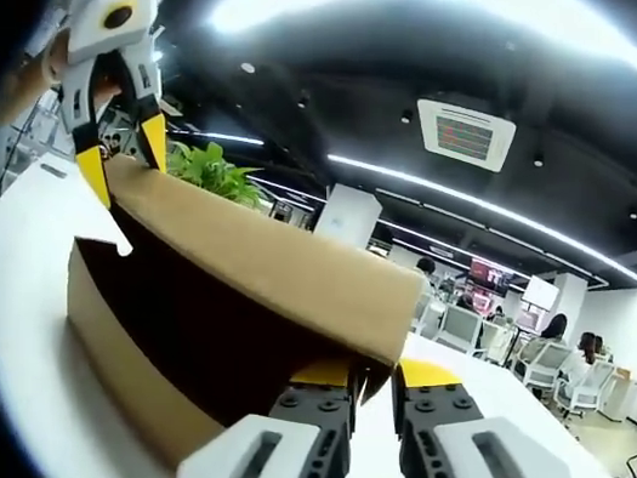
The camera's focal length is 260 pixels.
At what distance from the camera does the spot at 175,170 appear?
Answer:
The camera is 69 cm from the spot at 175,170.
Which of these two is further from the camera: the spot at 195,74, the spot at 346,260?
Answer:
The spot at 195,74, it's more distant.
the depth at the spot at 527,297?
Answer:
237 cm from the camera.
the camera and the spot at 564,170 less than 70 cm apart?
Answer:
No
From this vantage point, how far off is the spot at 259,114?
Answer:
Its depth is about 377 cm.
Say how far the spot at 259,114 is from the spot at 527,297.
Answer:
Somewhere around 478 cm.
distance the spot at 346,260 and the spot at 195,74
Answer:
My estimate is 449 cm.
